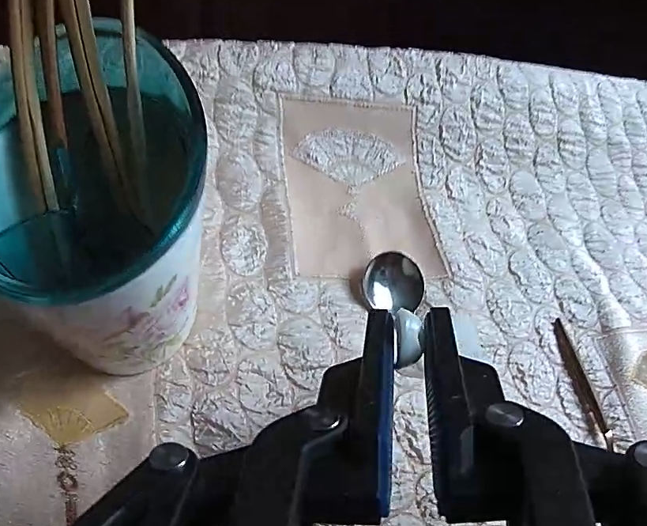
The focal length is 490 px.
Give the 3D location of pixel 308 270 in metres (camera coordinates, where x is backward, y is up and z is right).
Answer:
(-0.297, -0.004, -0.009)

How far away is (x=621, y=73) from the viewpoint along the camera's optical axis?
83.2cm

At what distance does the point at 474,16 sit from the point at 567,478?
1.040m

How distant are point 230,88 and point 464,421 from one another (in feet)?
0.949

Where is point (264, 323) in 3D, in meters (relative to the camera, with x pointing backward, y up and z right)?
(-0.277, -0.035, -0.034)

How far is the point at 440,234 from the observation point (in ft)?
1.056

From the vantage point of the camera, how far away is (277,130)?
12.81 inches

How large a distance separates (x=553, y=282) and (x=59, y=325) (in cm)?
30.6

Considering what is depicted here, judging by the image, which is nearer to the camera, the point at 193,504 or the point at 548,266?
the point at 193,504

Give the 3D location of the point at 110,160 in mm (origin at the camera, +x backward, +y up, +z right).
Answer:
(-212, 45, -103)

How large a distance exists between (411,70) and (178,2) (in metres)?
0.642

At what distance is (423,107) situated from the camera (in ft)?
1.112

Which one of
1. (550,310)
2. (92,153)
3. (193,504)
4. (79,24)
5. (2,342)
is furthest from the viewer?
(550,310)

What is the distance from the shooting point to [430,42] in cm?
94.9

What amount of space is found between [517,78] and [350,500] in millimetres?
374

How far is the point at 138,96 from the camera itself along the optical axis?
198mm

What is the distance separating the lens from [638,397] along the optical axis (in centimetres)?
27.1

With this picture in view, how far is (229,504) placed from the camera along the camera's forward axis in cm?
7.3

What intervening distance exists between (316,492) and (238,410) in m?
0.184

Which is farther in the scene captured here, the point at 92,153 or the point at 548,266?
the point at 548,266

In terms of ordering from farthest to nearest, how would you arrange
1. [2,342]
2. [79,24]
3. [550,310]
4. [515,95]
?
[515,95], [550,310], [2,342], [79,24]

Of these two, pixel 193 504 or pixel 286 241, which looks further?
pixel 286 241

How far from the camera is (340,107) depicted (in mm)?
330
